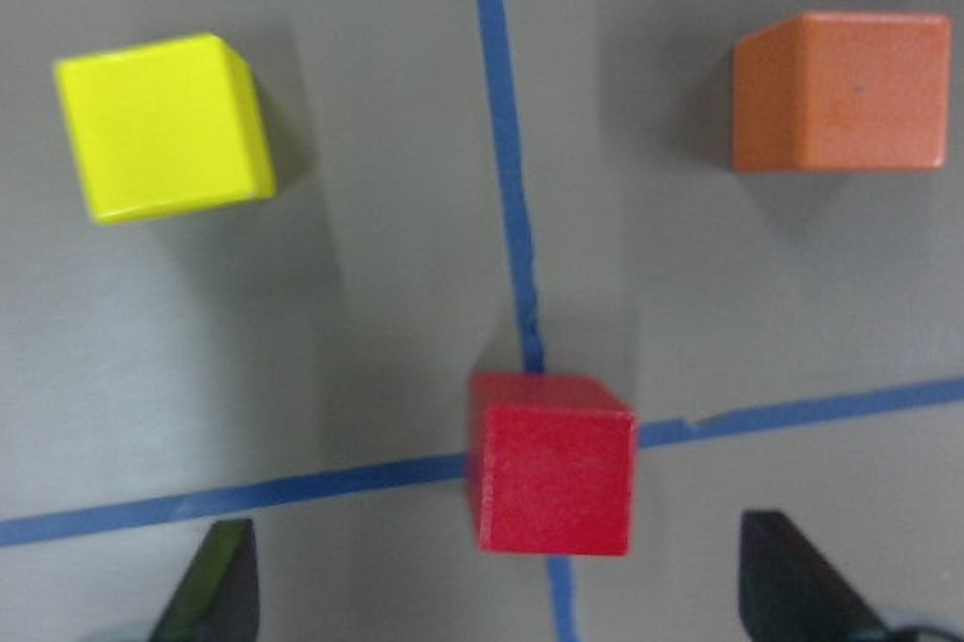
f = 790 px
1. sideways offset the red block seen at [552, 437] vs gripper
right: 1.0 inches
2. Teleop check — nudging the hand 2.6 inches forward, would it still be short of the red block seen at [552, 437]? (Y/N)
Y
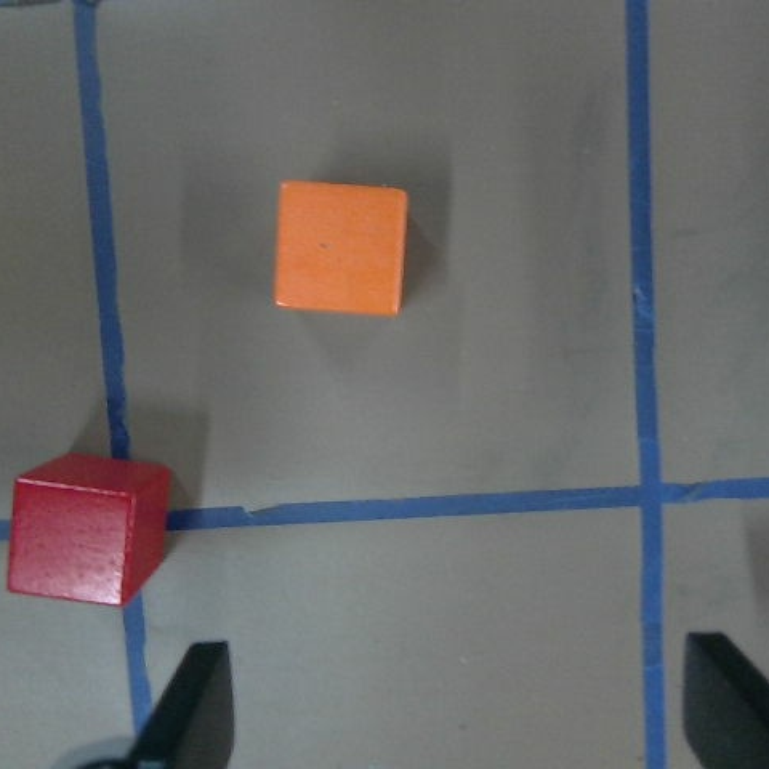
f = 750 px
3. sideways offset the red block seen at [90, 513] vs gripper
left: 5.3 inches
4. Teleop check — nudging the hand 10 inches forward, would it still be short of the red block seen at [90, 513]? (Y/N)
N
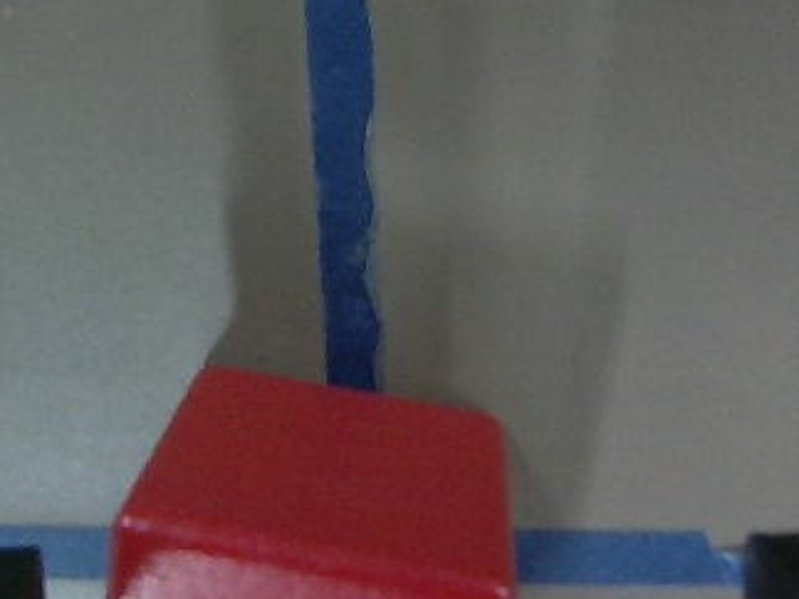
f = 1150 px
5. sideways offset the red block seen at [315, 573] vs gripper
left: 0.4 inches
